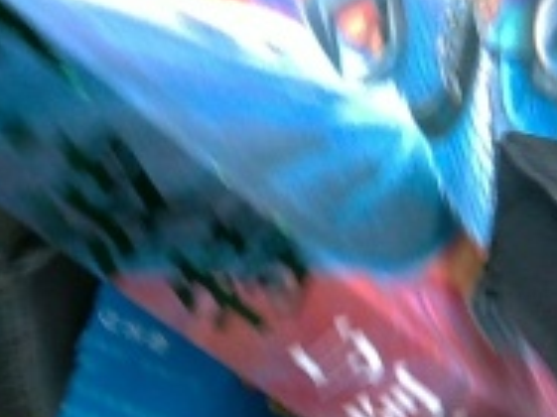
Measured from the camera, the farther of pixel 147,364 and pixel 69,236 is pixel 147,364.
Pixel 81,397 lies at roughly 5.7 in from the camera.
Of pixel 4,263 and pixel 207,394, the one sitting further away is pixel 207,394.
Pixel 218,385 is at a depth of 6.2 in.
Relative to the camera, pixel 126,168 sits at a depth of 3.2 in.
